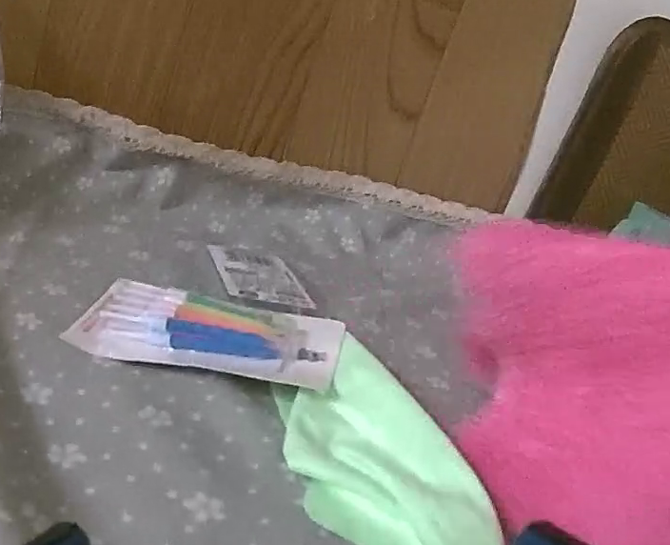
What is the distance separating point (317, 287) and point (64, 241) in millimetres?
143

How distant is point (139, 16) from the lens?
41.1cm

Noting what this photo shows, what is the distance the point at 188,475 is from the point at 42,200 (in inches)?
9.79

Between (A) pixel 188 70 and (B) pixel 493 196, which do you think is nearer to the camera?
(A) pixel 188 70

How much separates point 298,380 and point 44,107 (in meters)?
0.269

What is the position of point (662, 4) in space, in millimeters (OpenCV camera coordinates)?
(265, -224, 501)

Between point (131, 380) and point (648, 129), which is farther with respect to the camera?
point (648, 129)

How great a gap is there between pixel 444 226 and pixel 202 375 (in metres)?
0.307

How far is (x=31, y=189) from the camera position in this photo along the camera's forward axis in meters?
0.391

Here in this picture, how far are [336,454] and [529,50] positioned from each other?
1.233ft

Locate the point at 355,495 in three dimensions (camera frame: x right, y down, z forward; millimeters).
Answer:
(7, 69, 210)

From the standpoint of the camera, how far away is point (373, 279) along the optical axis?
0.445 meters

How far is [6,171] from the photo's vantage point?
0.381 metres

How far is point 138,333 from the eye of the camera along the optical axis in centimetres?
26.7

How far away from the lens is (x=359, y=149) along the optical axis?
0.494m

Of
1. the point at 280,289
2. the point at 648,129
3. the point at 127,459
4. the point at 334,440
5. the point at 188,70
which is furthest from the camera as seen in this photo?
the point at 648,129

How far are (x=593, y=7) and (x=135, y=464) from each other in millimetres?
466

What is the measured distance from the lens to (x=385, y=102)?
484 mm

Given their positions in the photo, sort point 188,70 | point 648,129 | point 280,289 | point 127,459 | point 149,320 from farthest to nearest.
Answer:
1. point 648,129
2. point 188,70
3. point 280,289
4. point 149,320
5. point 127,459

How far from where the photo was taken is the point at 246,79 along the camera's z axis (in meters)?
0.450

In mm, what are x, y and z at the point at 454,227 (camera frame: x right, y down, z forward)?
(90, -35, 531)

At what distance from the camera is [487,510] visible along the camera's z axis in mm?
205

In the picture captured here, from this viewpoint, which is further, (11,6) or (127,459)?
(11,6)
